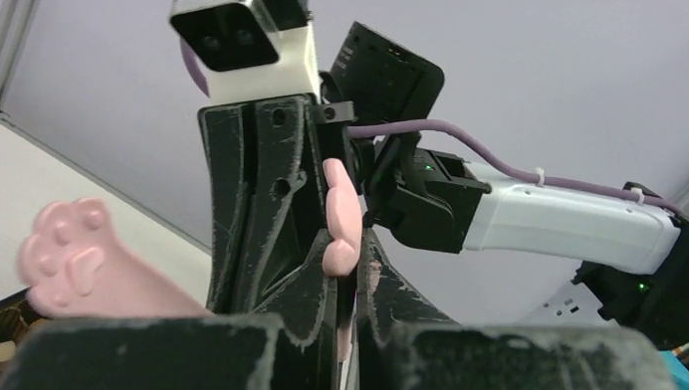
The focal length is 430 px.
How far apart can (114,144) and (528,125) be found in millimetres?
680

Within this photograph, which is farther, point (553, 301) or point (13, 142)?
point (13, 142)

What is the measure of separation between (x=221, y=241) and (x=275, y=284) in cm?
3.0

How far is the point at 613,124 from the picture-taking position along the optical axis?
2.074 feet

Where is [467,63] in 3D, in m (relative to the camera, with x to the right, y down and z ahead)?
(0.183, -0.196, 0.628)

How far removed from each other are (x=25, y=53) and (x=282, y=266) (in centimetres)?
75.4

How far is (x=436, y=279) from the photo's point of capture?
29.86 inches

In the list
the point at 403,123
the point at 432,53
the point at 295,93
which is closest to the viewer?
the point at 295,93

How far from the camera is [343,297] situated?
0.09 metres

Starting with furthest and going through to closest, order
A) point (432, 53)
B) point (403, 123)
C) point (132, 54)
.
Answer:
point (132, 54)
point (432, 53)
point (403, 123)

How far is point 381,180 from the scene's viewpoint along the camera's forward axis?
296 millimetres

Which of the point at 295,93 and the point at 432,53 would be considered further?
the point at 432,53

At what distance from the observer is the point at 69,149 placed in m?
0.75

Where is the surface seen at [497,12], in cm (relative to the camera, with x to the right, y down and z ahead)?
(21.9, -26.2, 60.1)

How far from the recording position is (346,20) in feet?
2.06

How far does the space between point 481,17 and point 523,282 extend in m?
0.44

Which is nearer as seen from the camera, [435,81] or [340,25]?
[435,81]

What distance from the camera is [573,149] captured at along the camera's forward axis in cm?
65.1

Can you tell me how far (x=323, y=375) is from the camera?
1.89 inches

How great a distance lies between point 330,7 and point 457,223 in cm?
44.7

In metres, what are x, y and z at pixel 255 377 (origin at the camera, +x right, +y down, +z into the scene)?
(-0.006, 0.013, 0.032)

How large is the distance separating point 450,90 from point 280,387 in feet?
2.14

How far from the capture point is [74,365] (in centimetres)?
3.2
